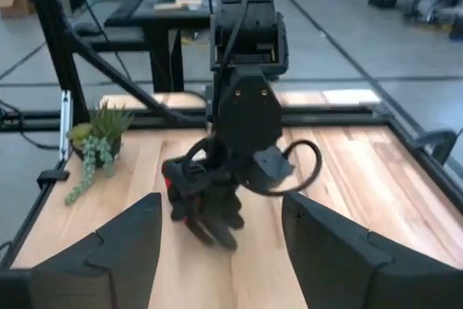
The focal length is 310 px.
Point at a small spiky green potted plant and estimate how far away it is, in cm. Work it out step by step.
Location: (95, 136)
Opposite edges: (70, 205), (107, 104)
Size in the image = sqrt((107 - 70)^2 + (205 - 104)^2) = 108 px
Real size: about 20.0 cm
Distance from the camera = focal length * real size / size in the image = 310 * 20.0 / 108 = 57.4 cm
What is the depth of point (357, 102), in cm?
79.0
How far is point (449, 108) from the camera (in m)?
2.43
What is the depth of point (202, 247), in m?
0.48
